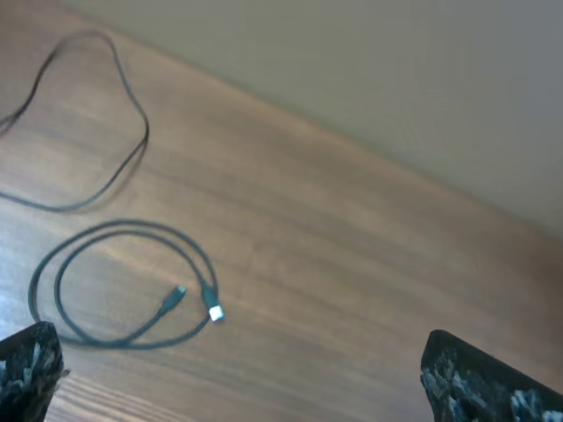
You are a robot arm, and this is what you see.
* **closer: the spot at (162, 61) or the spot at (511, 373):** spot at (511, 373)
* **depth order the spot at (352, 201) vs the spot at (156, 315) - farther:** spot at (352, 201)
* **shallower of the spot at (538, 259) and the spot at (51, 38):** spot at (51, 38)
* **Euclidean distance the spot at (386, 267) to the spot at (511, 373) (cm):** 50.7
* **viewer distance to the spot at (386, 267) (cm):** 56.7
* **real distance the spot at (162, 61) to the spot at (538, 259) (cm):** 75.6
